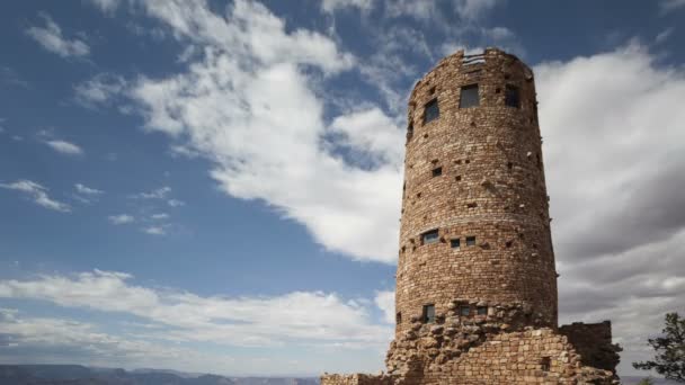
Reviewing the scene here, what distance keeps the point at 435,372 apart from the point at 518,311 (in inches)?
163

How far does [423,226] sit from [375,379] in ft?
23.6

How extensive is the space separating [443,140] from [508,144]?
300 centimetres

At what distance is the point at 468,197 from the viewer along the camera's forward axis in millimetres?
19328

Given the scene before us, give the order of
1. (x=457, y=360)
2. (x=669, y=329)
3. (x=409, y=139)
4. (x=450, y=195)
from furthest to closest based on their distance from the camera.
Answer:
(x=669, y=329) > (x=409, y=139) > (x=450, y=195) > (x=457, y=360)

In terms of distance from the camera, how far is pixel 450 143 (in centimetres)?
2067

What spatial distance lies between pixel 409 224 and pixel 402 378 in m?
7.34

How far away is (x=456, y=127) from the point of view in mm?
20797

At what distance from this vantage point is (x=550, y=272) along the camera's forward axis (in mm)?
19031

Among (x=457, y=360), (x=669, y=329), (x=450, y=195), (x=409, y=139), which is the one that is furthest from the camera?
(x=669, y=329)

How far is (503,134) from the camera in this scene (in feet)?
66.6

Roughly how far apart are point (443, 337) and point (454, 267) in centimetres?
290

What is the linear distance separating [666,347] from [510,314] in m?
21.8

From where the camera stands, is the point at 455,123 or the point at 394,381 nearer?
the point at 394,381

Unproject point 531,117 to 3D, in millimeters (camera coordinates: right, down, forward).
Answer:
(9581, -3804, 21828)

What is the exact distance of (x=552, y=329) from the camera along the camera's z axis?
1647 cm

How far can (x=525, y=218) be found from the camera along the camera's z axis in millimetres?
19047

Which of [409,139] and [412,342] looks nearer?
[412,342]

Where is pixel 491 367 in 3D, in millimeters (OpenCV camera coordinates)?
(5488, 6440, 15805)

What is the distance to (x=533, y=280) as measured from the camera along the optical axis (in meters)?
18.1

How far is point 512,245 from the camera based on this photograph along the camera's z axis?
1836 cm

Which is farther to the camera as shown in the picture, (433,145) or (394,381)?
(433,145)

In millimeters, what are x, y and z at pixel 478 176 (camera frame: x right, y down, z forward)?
(6167, -742, 19531)
